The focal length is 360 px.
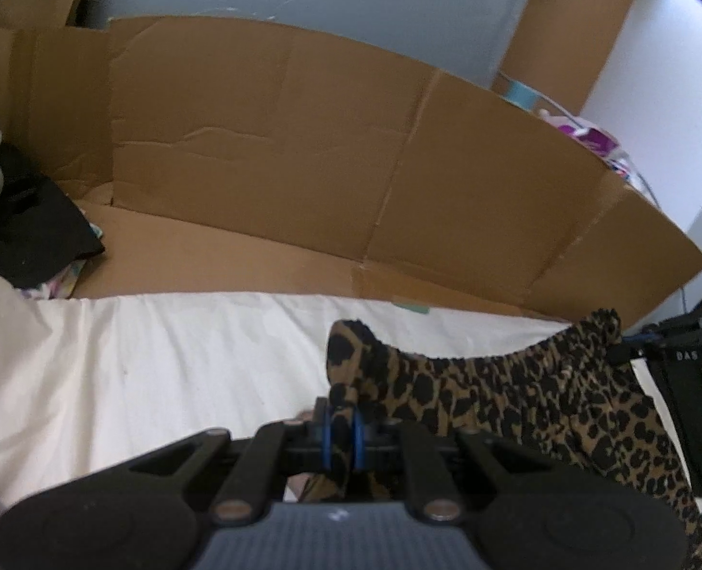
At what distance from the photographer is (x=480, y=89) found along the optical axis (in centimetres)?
26.1

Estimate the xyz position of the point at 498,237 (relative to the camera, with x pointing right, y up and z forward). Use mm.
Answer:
(159, 54, 357)

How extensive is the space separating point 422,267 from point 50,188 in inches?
15.92

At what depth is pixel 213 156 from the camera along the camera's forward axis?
31.8 centimetres

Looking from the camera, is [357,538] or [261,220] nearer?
[357,538]

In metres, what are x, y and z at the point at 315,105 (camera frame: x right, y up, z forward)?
(-0.030, 0.160, 0.285)

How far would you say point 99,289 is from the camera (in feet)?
0.796

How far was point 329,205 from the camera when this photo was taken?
13.76 inches

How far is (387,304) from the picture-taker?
0.315 metres

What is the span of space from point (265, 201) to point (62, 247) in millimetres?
205

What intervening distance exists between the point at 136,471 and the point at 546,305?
470mm

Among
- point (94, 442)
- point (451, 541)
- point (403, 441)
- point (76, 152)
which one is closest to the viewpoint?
point (451, 541)

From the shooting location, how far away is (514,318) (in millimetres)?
359

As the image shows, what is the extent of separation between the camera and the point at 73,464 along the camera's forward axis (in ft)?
0.451

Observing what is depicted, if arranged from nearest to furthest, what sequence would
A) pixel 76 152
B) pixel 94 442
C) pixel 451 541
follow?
pixel 451 541 < pixel 94 442 < pixel 76 152

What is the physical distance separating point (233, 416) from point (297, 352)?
6.8cm

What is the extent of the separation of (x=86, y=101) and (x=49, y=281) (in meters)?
0.197

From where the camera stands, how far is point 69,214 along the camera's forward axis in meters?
0.249

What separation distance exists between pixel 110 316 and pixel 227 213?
17.8 cm

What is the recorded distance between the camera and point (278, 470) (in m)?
0.073

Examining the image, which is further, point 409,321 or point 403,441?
point 409,321

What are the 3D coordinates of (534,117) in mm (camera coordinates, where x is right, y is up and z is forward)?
(168, 157, 268)
